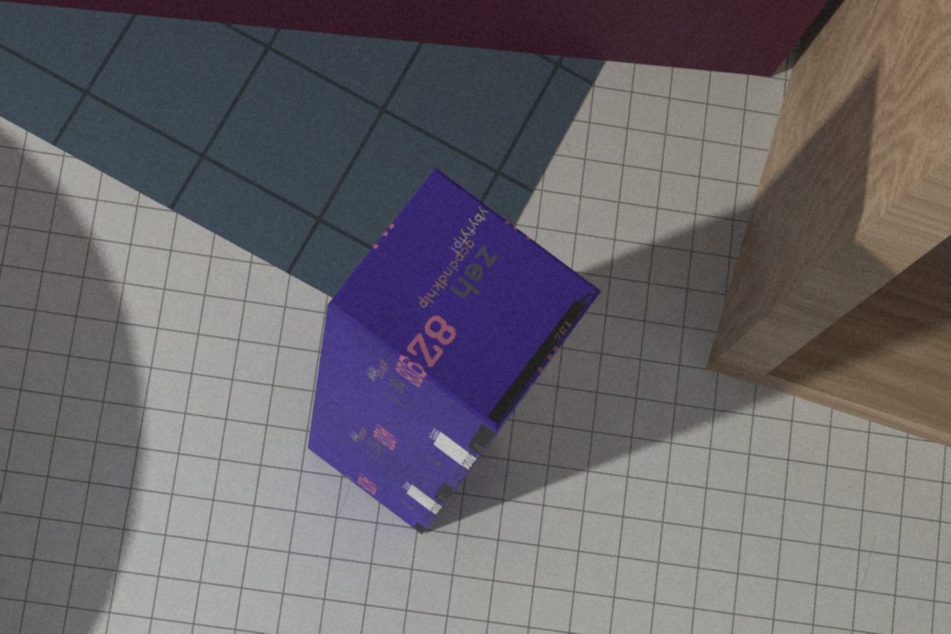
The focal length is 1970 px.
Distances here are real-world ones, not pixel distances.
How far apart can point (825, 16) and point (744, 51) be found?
0.088 feet

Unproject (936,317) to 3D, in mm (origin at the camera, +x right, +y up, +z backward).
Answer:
(142, 0, -605)

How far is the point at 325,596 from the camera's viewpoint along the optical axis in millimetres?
582

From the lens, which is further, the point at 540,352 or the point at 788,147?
the point at 788,147

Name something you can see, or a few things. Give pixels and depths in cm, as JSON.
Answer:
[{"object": "box", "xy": [437, 347], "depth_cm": 40.1}]

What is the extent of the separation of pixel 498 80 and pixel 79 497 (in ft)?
0.60

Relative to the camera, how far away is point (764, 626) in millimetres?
594

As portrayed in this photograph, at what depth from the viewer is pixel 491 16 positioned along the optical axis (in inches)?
23.50

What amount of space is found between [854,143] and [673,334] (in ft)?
0.43

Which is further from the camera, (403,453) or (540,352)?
(403,453)

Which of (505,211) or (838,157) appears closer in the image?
(838,157)

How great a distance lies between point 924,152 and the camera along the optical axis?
415 mm

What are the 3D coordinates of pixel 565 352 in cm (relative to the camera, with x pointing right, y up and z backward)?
(2.8, -1.1, -60.6)

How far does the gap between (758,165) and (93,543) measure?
0.24 metres

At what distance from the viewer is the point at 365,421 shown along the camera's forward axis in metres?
0.49

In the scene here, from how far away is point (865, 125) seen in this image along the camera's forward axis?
1.597 ft

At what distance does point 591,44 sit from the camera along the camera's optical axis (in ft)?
2.02

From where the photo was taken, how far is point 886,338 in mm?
602
